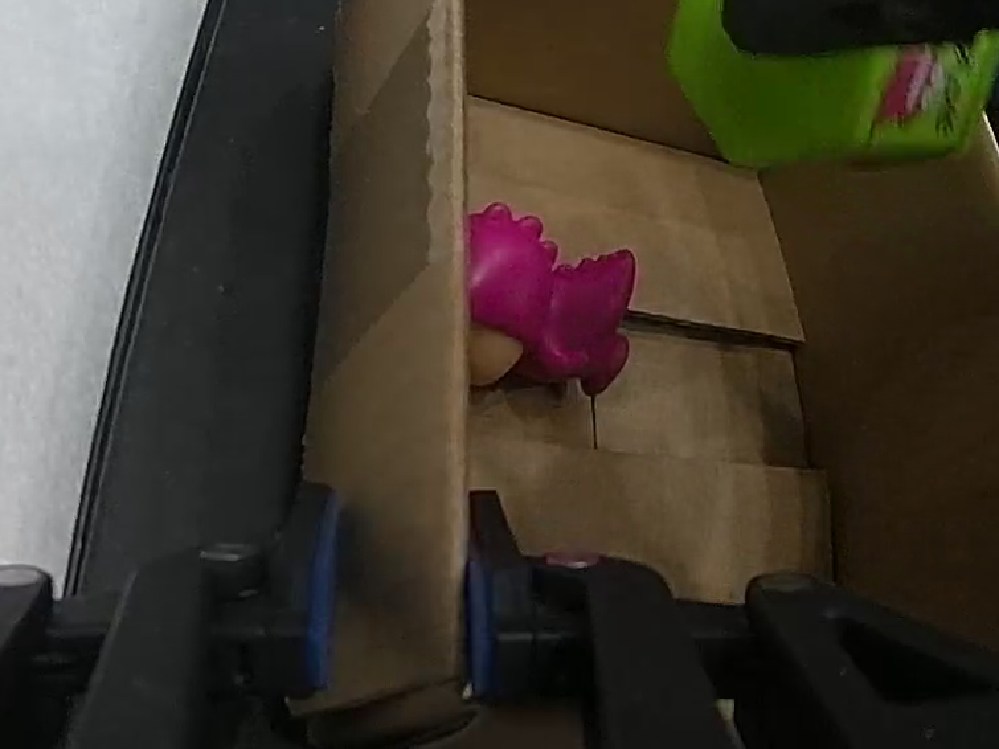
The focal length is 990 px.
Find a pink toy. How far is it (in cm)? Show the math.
Pixel: (549, 298)
Edge pixels: (537, 386), (552, 240)
Apparent size = √((552 − 537)² + (386 − 240)²) = 147 px
Physical size ≈ 3.5 cm
Depth = focal length × physical size / apparent size = 990 × 3.5 / 147 = 23.6 cm
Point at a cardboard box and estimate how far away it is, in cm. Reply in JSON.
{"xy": [921, 391], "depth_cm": 22.9}
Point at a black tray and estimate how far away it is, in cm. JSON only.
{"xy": [205, 189], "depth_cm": 25.3}
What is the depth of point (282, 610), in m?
0.096
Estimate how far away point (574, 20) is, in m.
0.267
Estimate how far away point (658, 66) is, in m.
0.280
